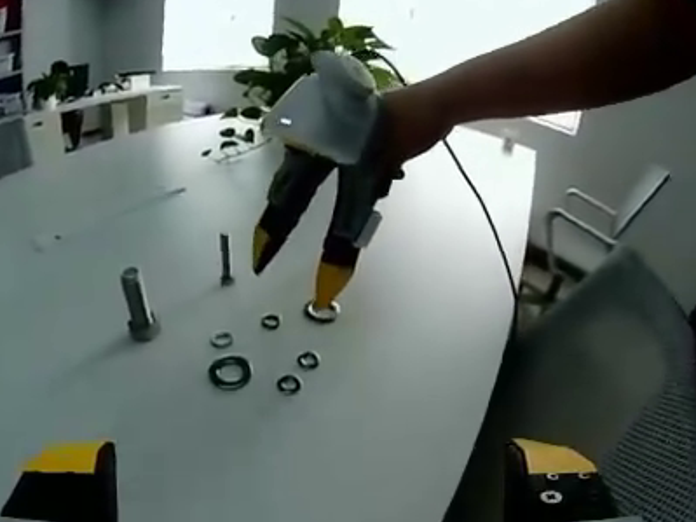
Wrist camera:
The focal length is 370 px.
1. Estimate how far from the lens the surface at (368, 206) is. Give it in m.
about 0.291 m
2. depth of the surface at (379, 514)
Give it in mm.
about 198 mm
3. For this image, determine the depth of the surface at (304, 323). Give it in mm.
about 353 mm
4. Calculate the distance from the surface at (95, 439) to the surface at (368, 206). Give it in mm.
about 281 mm
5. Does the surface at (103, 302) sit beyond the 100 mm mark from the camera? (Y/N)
Y
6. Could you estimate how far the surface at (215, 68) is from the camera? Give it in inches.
about 133.4 in
